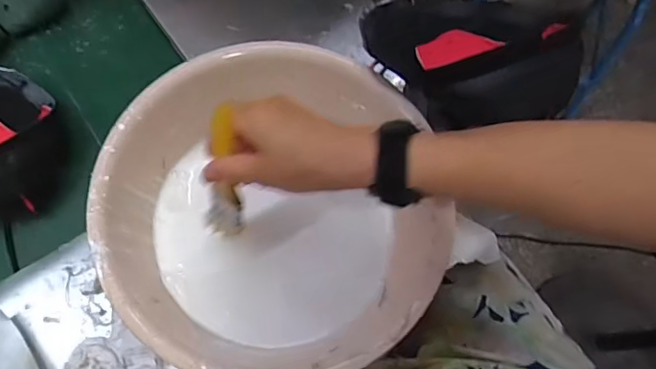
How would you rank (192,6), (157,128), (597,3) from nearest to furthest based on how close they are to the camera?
(157,128) < (192,6) < (597,3)

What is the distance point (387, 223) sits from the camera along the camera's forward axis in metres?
0.515

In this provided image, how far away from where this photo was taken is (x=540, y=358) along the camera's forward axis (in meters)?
0.500

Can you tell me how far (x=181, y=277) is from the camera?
0.492 m

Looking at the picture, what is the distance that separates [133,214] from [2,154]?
164 mm

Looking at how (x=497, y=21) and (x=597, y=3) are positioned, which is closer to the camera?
(x=497, y=21)

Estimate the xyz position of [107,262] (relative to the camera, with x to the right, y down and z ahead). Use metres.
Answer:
(-0.185, 0.066, 0.399)

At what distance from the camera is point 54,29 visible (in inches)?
25.71

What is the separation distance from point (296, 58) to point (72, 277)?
33.2 cm

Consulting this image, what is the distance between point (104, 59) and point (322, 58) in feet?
1.078

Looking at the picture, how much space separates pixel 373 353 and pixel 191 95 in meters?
0.295

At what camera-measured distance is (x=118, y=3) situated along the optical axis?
0.662 m

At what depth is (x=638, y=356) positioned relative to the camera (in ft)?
4.238

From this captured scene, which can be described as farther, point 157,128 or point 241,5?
point 241,5

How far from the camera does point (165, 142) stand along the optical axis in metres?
0.496

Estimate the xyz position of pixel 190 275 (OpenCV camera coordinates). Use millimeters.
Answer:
(-141, 93, 498)

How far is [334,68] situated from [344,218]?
0.500ft

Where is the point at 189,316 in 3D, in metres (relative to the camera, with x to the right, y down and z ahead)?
(-0.137, 0.130, 0.475)

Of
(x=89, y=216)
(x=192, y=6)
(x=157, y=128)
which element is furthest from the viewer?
(x=192, y=6)

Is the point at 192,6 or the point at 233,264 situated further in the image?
the point at 192,6

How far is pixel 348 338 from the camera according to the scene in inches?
16.48

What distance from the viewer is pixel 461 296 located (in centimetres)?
56.5

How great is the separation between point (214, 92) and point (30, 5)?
337 mm
